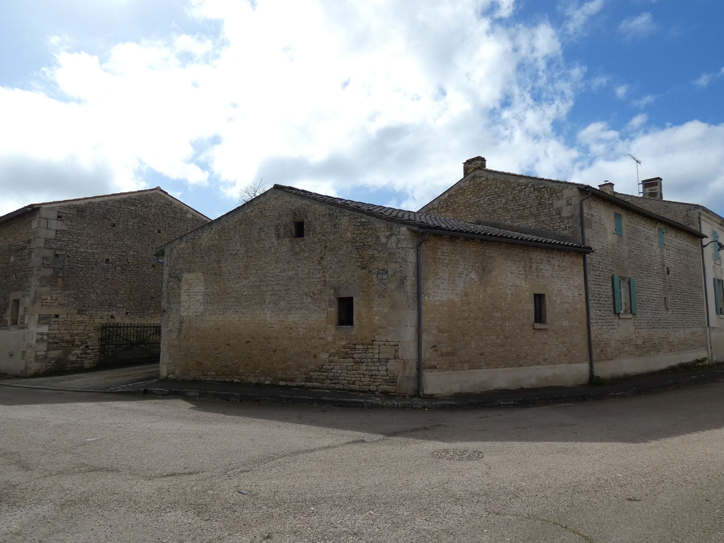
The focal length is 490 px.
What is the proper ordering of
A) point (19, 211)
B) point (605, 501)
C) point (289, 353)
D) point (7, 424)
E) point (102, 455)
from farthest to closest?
point (19, 211) → point (289, 353) → point (7, 424) → point (102, 455) → point (605, 501)

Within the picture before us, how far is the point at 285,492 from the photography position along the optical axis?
15.0ft

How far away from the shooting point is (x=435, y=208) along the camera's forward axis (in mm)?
18098

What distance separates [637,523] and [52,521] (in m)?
4.61

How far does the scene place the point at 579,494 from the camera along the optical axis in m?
4.42

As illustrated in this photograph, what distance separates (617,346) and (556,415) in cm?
660

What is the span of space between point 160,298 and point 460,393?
1297cm

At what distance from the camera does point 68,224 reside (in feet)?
55.0

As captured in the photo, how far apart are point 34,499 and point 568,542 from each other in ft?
14.8

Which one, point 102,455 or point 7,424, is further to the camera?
point 7,424

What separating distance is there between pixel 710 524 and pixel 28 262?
60.7 feet

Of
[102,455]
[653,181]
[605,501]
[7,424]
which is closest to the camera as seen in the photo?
[605,501]

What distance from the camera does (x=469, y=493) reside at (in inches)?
176

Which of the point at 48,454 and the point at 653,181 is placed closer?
the point at 48,454

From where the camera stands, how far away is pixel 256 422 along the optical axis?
8148mm

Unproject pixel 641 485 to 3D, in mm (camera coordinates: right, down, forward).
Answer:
(2737, 2092, 4698)

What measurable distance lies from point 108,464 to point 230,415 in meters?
3.40

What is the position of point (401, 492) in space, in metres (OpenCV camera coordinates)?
(0.37, 2.04, 4.52)

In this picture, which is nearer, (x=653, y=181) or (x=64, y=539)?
(x=64, y=539)

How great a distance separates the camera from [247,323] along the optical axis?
12.2 m

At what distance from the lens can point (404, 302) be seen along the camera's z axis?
33.0ft

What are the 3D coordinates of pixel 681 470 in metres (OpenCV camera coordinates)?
(3.46, 2.16, 5.19)

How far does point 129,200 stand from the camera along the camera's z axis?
59.7ft
